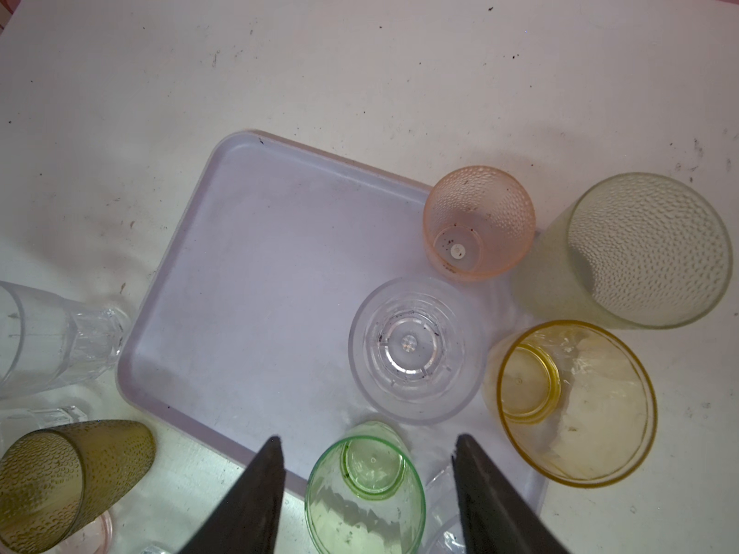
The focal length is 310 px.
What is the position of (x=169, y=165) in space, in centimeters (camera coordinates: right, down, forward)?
(-21.9, -11.5, 33.6)

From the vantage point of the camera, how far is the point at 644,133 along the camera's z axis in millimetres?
295

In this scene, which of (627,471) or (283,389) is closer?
(627,471)

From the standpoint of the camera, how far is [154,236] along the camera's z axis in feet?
1.06

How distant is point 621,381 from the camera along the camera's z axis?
0.618 ft

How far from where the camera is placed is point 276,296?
296 millimetres

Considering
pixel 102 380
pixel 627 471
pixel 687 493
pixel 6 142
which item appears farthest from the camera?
pixel 6 142

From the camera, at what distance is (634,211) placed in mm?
195

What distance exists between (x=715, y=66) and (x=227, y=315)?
20.15 inches

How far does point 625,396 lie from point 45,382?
0.41 meters

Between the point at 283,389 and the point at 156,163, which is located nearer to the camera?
the point at 283,389

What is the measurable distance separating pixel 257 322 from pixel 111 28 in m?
0.40

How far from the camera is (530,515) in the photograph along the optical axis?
0.06 meters

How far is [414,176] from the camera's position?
308 mm

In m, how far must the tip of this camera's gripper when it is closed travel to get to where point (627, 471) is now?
0.16

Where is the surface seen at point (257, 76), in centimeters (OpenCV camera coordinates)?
(-12.6, -21.1, 34.5)

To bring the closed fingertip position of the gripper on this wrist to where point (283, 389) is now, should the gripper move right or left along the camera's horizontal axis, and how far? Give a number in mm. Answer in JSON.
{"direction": "left", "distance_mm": 75}

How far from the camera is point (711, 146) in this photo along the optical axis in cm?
28.7

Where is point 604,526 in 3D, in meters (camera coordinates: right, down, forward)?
(0.181, 0.179, 0.243)

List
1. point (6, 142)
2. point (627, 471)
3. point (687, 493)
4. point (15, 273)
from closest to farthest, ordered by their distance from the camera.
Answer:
point (627, 471), point (687, 493), point (15, 273), point (6, 142)

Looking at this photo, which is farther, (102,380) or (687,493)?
(102,380)

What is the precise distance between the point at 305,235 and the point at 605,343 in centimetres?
24.6

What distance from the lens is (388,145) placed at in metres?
0.32

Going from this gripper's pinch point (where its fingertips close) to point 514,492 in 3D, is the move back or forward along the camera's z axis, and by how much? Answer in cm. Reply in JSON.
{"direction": "back", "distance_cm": 2.4}

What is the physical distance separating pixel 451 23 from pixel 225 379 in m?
0.41

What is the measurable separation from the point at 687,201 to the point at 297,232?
0.28 meters

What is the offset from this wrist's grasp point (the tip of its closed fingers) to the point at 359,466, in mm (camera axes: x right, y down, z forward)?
(-6, 100, 169)
